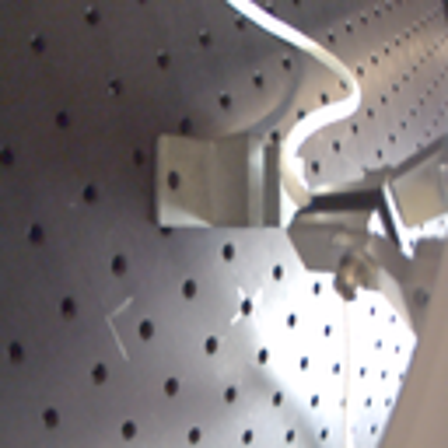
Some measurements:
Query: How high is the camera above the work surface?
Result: 0.143 m
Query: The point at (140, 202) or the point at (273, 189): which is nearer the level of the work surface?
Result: the point at (140, 202)
